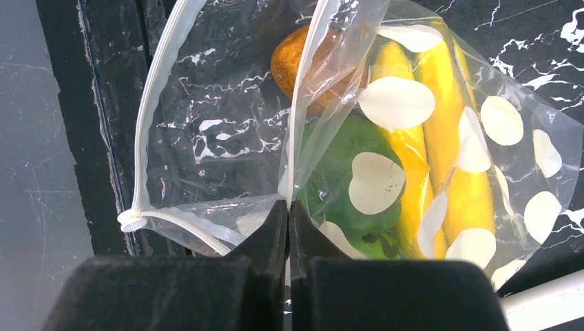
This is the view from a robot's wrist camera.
Input: 20 inches: is point x=522, y=295 farther than that from the camera?
A. Yes
B. No
Output: B
Input: Okay, point x=454, y=215 versus point x=42, y=117: which one's closer to the camera?
A. point x=454, y=215
B. point x=42, y=117
Output: A
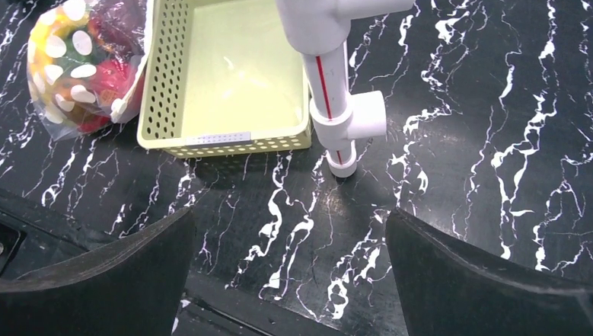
Input: 6 inches: is point x=460, y=298 farther than that from the camera?
A. No
B. Yes
Output: A
Input: Okay, point x=372, y=42 versus point x=377, y=212: which one's closer to the camera?
A. point x=372, y=42
B. point x=377, y=212
Output: B
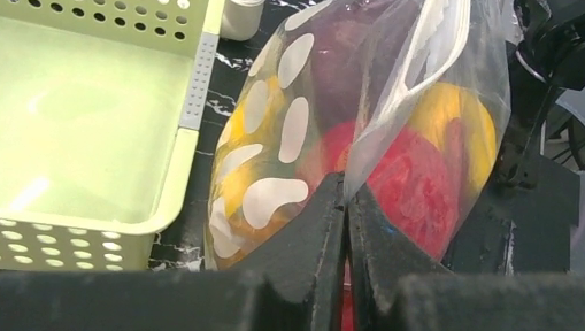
Input: 4.2 inches: is point x=295, y=54 farther than that from the camera?
A. No
B. Yes
Output: B
Input: Okay, point x=351, y=202 versus point x=170, y=99: which one's closer to the camera?
A. point x=351, y=202
B. point x=170, y=99
Output: A
